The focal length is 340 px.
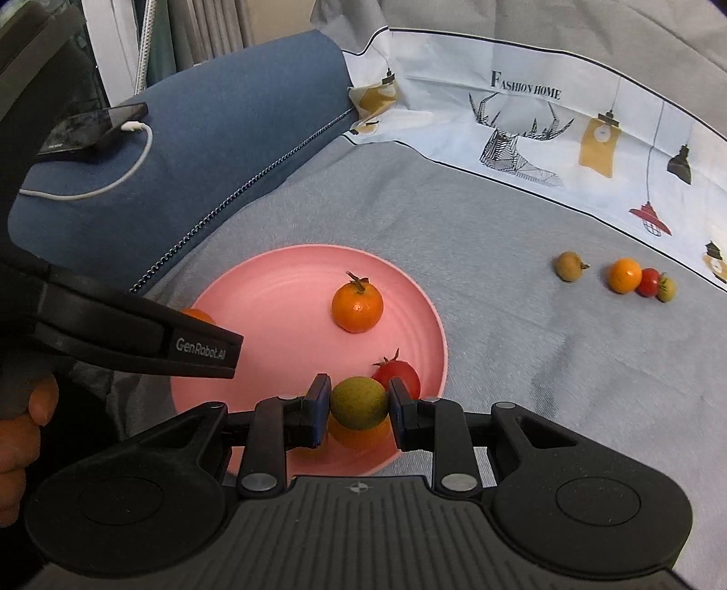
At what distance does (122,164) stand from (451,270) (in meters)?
0.30

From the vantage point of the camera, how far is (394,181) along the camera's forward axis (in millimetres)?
384

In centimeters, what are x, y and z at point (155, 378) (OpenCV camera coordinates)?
(-15.7, 5.7, 22.2)

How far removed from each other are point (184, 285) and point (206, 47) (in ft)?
2.27

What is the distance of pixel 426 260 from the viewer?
31.2cm

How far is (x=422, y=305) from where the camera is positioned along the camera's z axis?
0.821ft

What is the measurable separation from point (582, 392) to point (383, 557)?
24.7 cm

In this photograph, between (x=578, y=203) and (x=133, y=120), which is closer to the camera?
(x=133, y=120)

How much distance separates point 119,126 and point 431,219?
0.31 metres

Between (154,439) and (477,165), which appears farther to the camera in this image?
(477,165)

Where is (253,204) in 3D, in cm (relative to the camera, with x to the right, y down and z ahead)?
(-11.6, -10.8, 34.4)

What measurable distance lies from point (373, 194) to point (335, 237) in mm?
81

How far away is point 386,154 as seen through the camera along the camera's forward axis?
1.367 ft

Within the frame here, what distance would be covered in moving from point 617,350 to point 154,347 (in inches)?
12.83

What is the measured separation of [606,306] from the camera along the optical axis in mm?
269

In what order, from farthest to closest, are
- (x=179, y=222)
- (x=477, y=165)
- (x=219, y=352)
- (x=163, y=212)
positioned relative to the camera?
1. (x=477, y=165)
2. (x=179, y=222)
3. (x=163, y=212)
4. (x=219, y=352)

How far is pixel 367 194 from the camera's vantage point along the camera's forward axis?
371 millimetres

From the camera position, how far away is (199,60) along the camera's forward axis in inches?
22.53

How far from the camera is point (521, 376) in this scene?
23.3cm

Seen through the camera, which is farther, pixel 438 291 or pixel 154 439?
pixel 438 291

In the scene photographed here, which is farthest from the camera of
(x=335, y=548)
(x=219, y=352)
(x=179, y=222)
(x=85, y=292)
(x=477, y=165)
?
(x=477, y=165)

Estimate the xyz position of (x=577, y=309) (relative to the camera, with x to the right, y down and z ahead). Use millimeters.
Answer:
(201, 5, 269)

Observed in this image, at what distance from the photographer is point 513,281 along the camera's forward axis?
294mm
